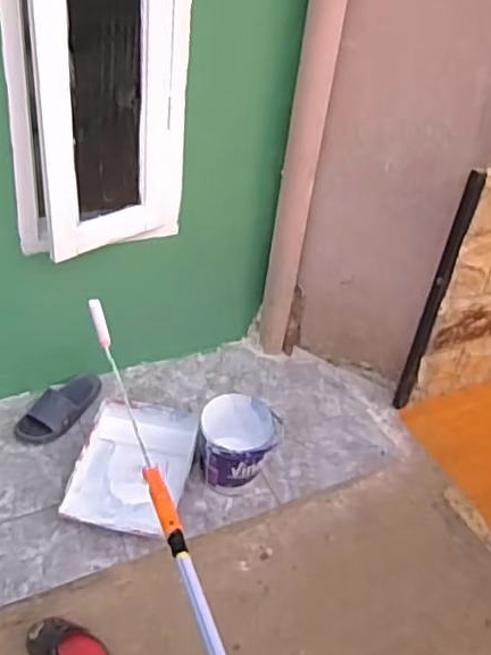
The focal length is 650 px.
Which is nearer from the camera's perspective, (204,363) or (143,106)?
(143,106)

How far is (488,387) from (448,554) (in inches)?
24.86

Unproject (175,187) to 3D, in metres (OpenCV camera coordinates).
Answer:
(-0.180, -0.361, 1.638)

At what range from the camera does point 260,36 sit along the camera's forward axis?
1.487m

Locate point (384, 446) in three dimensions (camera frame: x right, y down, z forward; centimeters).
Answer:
(37.4, 31.5, 182.8)

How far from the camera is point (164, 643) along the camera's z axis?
141.0cm

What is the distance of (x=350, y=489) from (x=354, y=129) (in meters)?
0.916

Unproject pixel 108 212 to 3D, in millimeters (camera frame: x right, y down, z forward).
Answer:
(-336, -283, 1563)

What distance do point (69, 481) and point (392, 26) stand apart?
4.310 feet

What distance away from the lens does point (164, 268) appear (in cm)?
180.1

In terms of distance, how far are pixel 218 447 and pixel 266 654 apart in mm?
430

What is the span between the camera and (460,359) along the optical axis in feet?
6.315

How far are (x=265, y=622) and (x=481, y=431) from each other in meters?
0.862

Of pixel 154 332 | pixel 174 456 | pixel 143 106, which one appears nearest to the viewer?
pixel 143 106

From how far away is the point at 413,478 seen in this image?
1.762 metres

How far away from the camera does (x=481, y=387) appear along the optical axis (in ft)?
6.780

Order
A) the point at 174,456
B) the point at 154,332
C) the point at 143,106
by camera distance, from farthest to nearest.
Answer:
the point at 154,332, the point at 174,456, the point at 143,106

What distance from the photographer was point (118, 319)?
1.862 m

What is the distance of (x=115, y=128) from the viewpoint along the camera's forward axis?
1438mm

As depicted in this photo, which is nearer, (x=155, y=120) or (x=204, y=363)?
(x=155, y=120)

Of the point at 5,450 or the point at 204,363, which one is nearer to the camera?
the point at 5,450

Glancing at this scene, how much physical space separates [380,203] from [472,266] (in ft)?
0.925

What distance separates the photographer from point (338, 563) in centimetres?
154.1
